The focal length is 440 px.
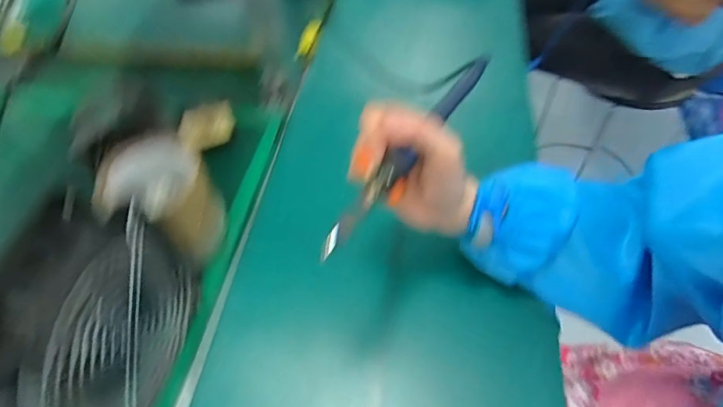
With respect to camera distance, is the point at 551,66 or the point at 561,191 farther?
the point at 551,66

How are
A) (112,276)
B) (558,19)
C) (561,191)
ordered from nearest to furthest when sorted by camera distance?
(112,276) → (561,191) → (558,19)

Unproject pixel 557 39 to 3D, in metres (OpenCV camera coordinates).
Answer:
(0.420, -0.351, 0.948)

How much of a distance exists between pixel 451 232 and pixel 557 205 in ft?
0.284

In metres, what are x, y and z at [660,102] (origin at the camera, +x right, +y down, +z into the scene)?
(0.631, -0.213, 0.935)

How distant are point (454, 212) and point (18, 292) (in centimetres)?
29.4

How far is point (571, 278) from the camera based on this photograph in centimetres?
36.9

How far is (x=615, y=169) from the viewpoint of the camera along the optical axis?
139.0 centimetres

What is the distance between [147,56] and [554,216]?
57.7 cm

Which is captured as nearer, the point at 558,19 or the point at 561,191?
the point at 561,191

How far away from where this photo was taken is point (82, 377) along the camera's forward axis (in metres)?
0.254

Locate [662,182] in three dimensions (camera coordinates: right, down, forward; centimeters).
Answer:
(23.9, -1.7, 35.0)

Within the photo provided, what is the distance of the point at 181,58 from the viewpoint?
633 millimetres

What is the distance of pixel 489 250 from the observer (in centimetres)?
37.3

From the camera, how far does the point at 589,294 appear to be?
1.224ft

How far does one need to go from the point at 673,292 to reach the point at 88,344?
0.419m

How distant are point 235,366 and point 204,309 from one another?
378 mm

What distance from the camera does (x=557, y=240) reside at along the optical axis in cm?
36.1

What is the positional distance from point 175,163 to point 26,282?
18.4 cm

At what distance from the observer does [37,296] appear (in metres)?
0.241

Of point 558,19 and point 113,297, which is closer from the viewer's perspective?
point 113,297

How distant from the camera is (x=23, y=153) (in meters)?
0.639

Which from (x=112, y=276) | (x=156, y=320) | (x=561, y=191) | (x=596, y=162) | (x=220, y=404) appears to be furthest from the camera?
(x=596, y=162)
